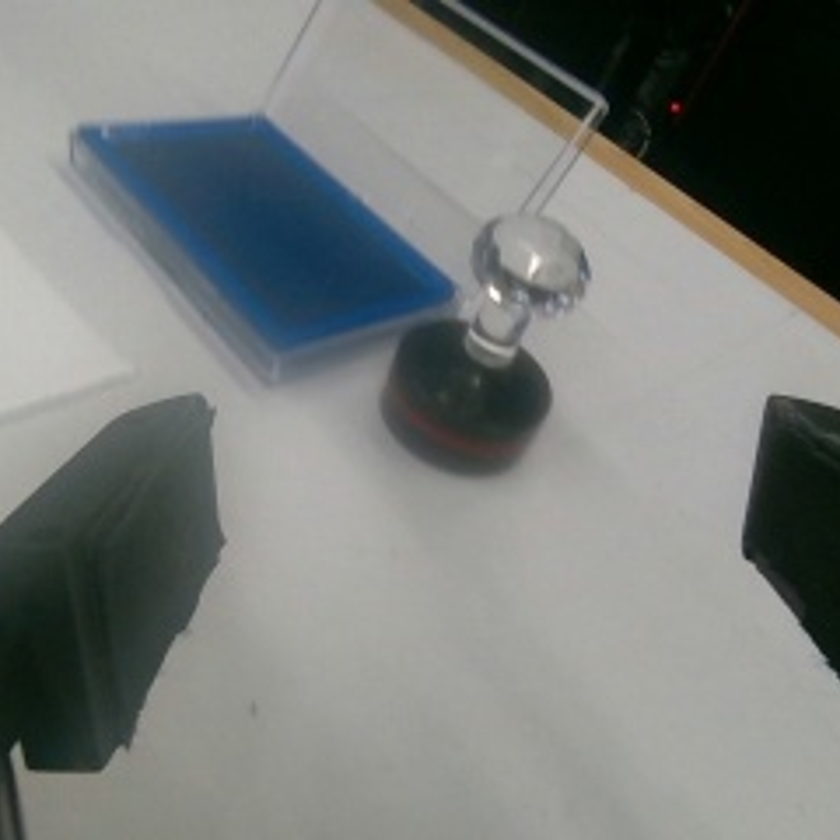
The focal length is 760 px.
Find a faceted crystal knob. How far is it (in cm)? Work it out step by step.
Position in the image: (530, 260)
Edges: (484, 288), (582, 296)
Size in the image = sqrt((582 - 484)**2 + (296 - 288)**2) = 98 px
Real size ~ 2.7 cm
Depth = focal length * real size / size in the image = 760 * 2.7 / 98 = 20.9 cm
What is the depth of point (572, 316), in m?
0.331
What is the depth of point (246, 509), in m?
0.205
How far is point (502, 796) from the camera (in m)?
0.171
